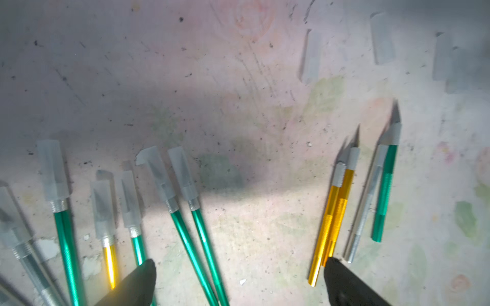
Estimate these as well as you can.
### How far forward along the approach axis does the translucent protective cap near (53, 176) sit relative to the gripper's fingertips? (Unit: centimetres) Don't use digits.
four centimetres

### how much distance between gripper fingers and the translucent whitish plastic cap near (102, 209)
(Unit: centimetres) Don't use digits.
eleven centimetres

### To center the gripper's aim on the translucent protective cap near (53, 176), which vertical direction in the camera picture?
up

